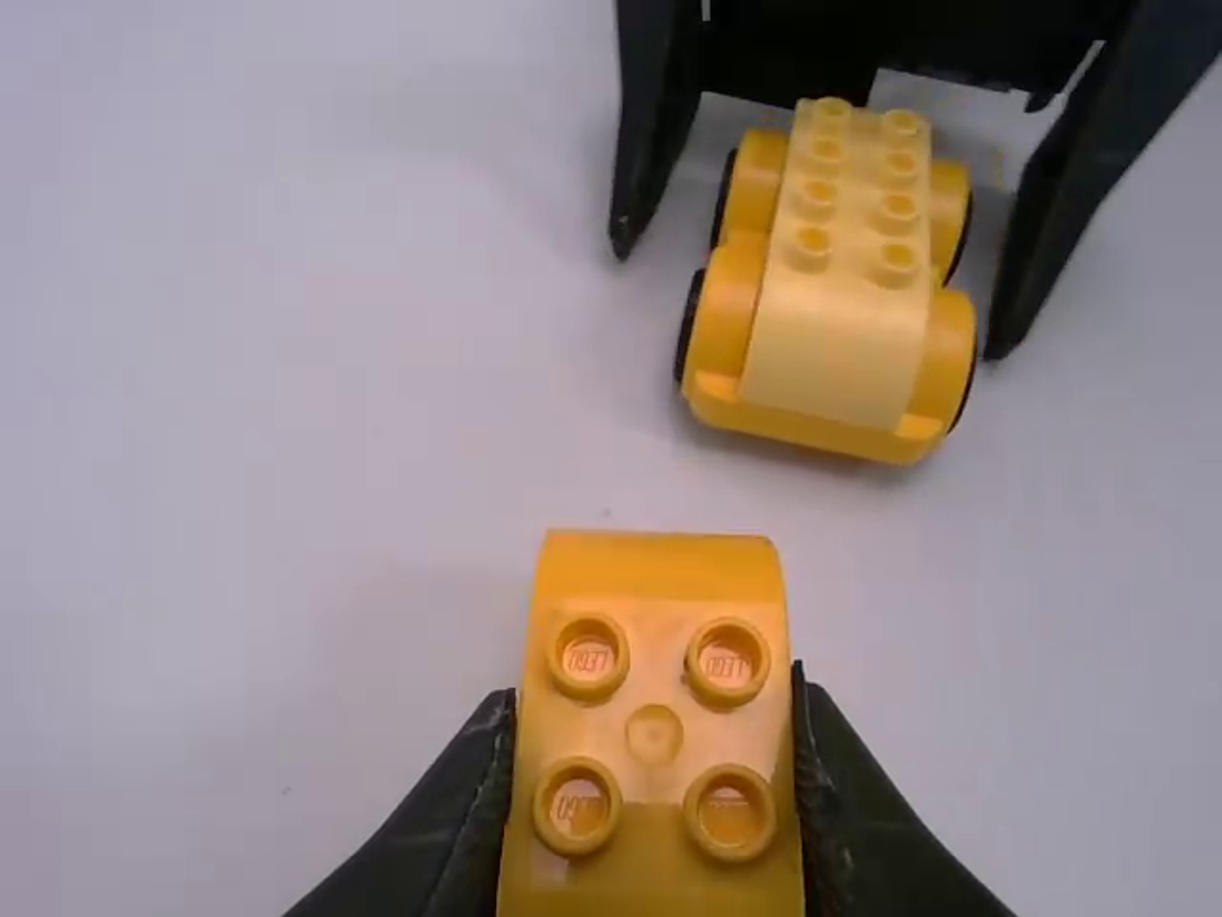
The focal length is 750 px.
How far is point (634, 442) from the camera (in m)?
0.17
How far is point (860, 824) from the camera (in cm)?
6.2
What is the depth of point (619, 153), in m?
0.18
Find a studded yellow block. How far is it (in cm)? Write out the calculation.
Pixel: (652, 810)
Opposite edges: (520, 724), (789, 724)
Span in pixels = 789 - 520 = 269 px
True span ≈ 3.1 cm
Distance = focal length × true span / span in pixels = 750 × 3.1 / 269 = 8.6 cm
